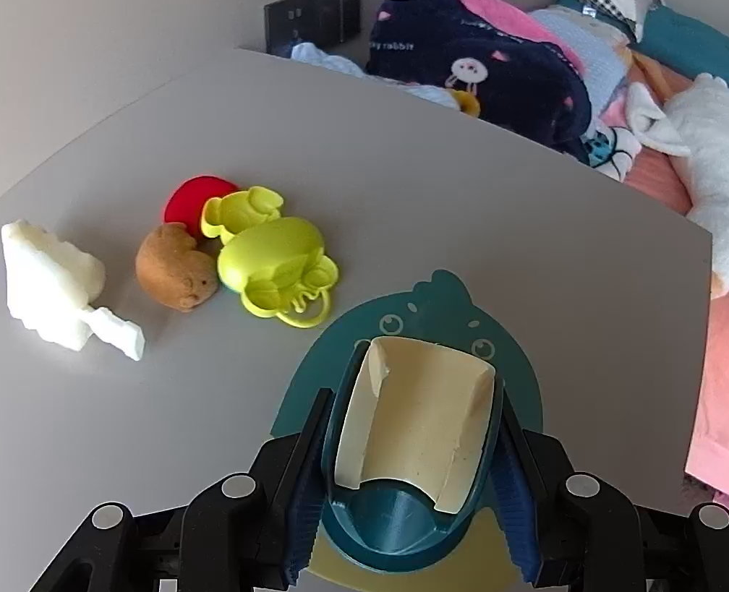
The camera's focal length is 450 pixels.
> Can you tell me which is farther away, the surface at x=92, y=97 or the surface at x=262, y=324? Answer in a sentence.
The surface at x=92, y=97 sits farther back.
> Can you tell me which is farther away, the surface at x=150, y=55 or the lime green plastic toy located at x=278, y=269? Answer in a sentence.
The surface at x=150, y=55 sits farther back.
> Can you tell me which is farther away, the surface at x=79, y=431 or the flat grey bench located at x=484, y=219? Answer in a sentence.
The flat grey bench located at x=484, y=219 sits farther back.
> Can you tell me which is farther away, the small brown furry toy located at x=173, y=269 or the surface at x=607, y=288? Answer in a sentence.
The surface at x=607, y=288 sits farther back.
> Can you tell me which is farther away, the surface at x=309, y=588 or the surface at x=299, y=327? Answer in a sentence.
The surface at x=299, y=327 sits farther back.
